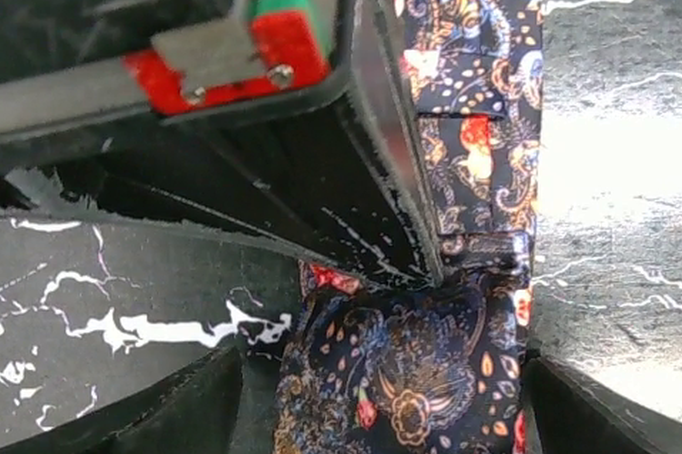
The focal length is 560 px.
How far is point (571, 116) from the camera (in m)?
0.142
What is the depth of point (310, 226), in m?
0.109
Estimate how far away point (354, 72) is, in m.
0.066
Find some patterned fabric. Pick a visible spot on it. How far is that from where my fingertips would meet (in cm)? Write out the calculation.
Where the fingertips would meet: pixel (388, 367), depth ≈ 14.9 cm
Patterned fabric: pixel (401, 417), depth ≈ 11.2 cm
Forward = object depth − fingertip depth = 11.2 − 14.9 = -3.7 cm
Right of the fingertips ≈ 0.3 cm
Down from the fingertips ≈ 0.5 cm
Straight-line distance = √(forward² + right² + down²) = √((-3.7)² + 0.3² + 0.5²) = 3.7 cm
